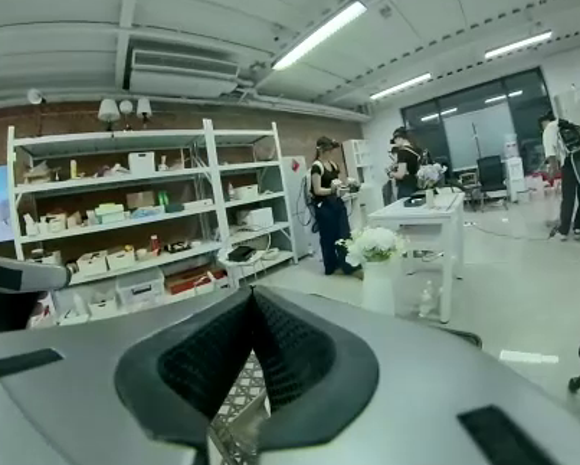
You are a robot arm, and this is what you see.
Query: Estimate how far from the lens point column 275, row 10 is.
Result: I'd say 1.48 metres.
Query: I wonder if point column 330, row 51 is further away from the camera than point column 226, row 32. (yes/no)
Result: Yes.
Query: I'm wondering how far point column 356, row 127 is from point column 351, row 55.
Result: approx 2.77 metres
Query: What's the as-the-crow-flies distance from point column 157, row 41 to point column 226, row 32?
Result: About 0.78 metres apart.
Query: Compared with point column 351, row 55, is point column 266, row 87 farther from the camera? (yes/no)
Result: Yes.
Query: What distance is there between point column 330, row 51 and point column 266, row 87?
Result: approx 1.29 metres
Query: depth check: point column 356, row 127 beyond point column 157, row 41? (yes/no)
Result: Yes.
